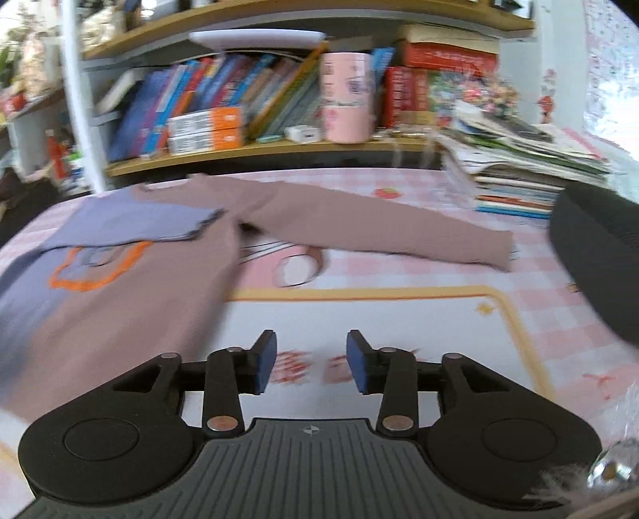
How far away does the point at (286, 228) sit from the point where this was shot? 12.6 inches
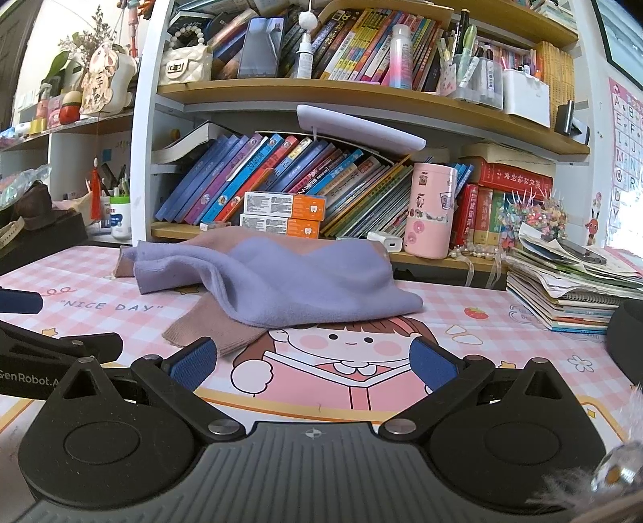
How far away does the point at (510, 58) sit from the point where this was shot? 16.8 inches
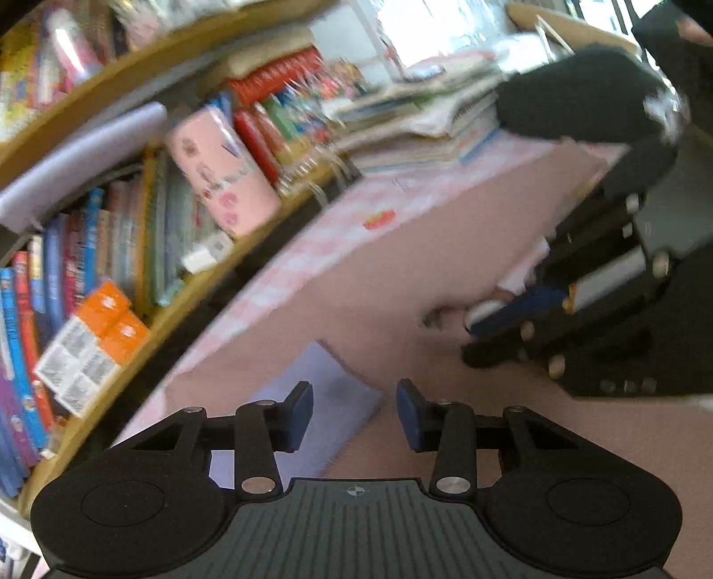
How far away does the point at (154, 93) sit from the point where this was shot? 13.6 inches
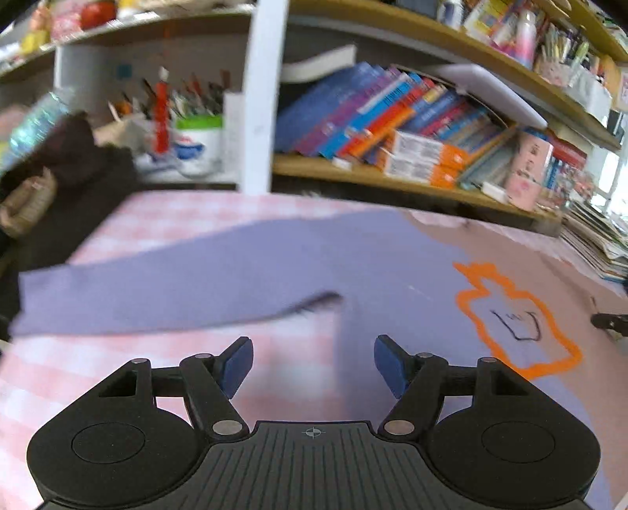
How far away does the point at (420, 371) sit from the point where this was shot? 3.4 inches
